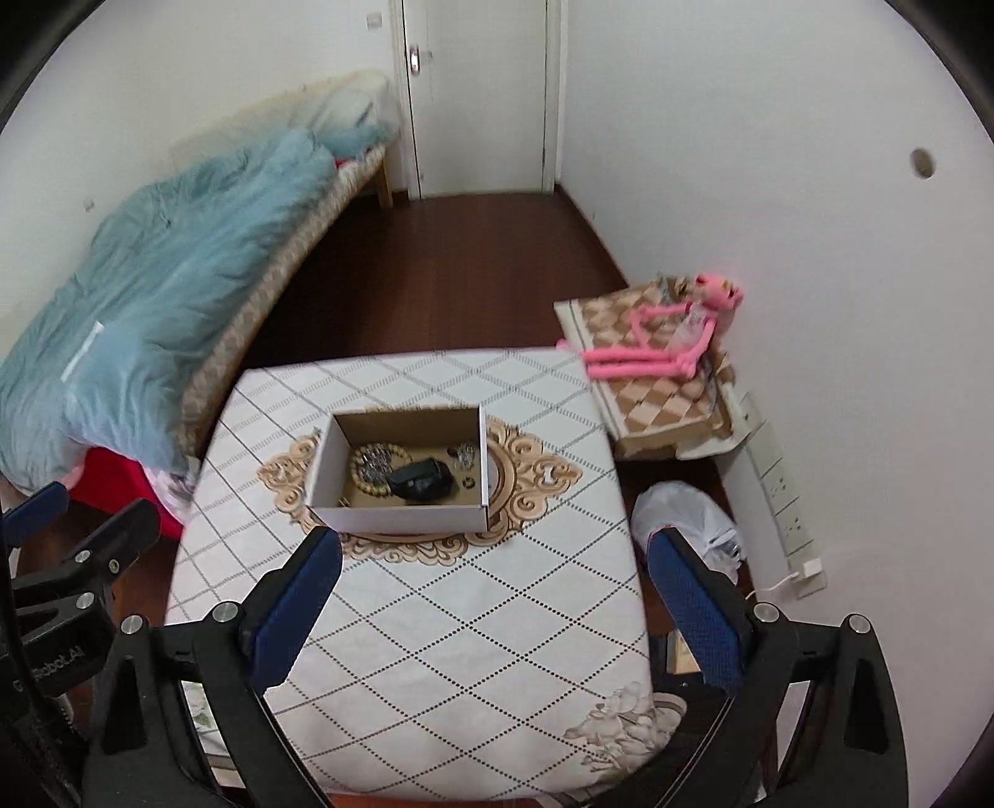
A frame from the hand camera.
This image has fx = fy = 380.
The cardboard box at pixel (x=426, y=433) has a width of 14.0 cm.
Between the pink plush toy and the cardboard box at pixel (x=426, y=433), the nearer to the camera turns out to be the cardboard box.
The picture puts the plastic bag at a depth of 73.9 cm.
